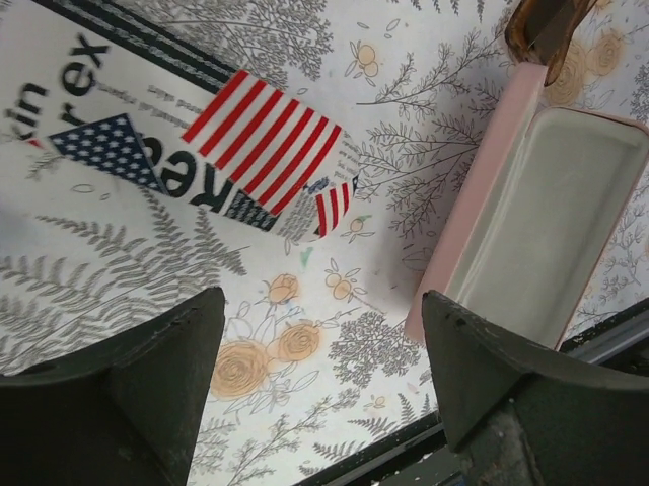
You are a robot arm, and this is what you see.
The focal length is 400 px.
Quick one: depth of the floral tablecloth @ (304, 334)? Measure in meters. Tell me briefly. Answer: 0.248 m from the camera.
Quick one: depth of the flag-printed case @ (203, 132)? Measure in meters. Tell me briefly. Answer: 0.153 m from the camera.
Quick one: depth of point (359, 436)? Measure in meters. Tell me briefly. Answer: 0.295 m from the camera.
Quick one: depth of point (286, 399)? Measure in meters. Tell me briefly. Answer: 0.258 m from the camera.
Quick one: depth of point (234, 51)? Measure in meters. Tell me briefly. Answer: 0.184 m from the camera.
